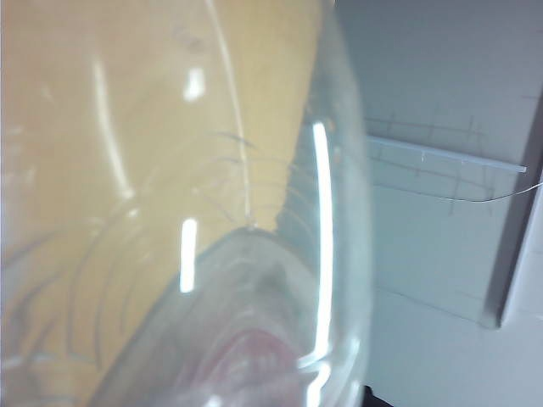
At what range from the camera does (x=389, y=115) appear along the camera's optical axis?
170.0 cm

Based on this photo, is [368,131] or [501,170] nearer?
[501,170]

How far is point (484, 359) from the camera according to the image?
1.56 meters

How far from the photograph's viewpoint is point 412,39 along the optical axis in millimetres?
1671

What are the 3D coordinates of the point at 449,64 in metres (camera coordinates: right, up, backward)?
(0.723, 0.575, -1.623)

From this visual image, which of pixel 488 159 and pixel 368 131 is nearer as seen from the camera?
pixel 488 159

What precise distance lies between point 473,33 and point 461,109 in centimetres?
31.2

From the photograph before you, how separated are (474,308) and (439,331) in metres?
0.17

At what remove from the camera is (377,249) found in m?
1.69

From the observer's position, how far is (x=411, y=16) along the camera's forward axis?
1673 mm

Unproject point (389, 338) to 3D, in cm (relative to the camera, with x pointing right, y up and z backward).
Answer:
(48.9, -58.9, -167.0)

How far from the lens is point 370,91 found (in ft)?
5.67

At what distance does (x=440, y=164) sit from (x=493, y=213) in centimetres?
28.2

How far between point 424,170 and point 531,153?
391mm

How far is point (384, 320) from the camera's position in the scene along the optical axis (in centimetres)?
167.7

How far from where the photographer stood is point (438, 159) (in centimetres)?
163.2

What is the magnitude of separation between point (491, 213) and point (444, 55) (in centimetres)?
68.4

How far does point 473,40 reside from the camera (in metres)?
1.59

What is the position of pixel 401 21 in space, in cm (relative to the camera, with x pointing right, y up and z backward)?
(54.5, 78.7, -168.8)

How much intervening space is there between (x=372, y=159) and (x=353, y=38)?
1.839 feet
